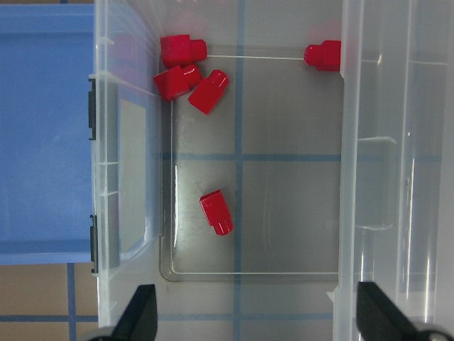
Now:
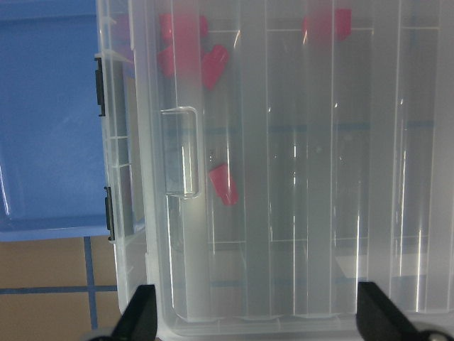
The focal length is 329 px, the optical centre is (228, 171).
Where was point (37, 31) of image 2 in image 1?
[33, 48]
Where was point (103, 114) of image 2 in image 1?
[93, 138]
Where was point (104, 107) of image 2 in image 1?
[95, 131]
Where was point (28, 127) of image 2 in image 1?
[15, 145]
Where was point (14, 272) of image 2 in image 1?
out of view
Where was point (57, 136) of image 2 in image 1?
[46, 155]
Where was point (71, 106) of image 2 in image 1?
[62, 125]
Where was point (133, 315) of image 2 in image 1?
on the gripper
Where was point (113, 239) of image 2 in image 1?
[96, 271]
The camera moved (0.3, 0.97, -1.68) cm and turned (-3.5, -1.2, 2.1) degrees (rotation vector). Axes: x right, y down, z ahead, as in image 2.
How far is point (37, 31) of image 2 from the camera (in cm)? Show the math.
Same point in image 1: (33, 48)
Lens distortion: small
Corrected for the turn = (33, 48) rotated by (3.5, 1.2, -2.1) degrees = (33, 34)
Parallax in x = 33 − 37 = -4 px, too small to triangulate
Estimated depth ≈ 45.2 cm
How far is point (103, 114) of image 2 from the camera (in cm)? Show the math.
Same point in image 1: (93, 138)
Lens distortion: small
Corrected for the turn = (93, 138) rotated by (3.5, 1.2, -2.1) degrees = (99, 123)
Parallax in y = 123 − 114 = 9 px, too small to triangulate
Estimated depth ≈ 29.3 cm
